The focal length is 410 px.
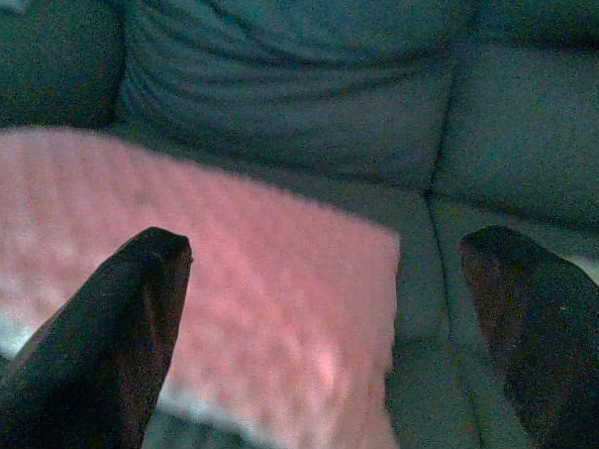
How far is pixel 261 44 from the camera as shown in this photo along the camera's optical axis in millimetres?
495

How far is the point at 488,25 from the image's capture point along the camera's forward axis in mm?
517

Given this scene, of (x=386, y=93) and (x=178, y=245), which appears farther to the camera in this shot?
(x=386, y=93)

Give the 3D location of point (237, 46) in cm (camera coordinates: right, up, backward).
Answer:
(-7.7, 22.1, -49.9)

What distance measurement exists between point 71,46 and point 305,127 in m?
0.326

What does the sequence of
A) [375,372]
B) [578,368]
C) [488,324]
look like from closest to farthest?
[578,368], [488,324], [375,372]

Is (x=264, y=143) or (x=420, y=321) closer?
(x=420, y=321)

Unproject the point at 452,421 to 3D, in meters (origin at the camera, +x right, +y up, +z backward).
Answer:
(0.112, -0.145, -0.300)

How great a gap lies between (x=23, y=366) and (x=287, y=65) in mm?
496

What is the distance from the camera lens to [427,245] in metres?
0.465

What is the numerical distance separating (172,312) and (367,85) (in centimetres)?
48.4

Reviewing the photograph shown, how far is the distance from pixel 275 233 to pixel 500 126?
0.374 meters

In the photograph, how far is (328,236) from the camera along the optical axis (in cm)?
33.7

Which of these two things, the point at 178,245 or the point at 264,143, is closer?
the point at 178,245

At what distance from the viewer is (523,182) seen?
521 mm

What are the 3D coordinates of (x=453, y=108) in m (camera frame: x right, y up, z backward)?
(0.206, 0.156, -0.541)

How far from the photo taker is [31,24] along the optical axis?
0.490 meters

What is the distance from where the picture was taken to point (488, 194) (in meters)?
0.539

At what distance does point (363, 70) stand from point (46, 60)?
1.289 feet

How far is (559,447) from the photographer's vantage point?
67mm

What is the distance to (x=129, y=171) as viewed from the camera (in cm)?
32.3

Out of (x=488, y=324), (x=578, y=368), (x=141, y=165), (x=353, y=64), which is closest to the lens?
(x=578, y=368)

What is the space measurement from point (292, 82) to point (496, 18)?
273 millimetres
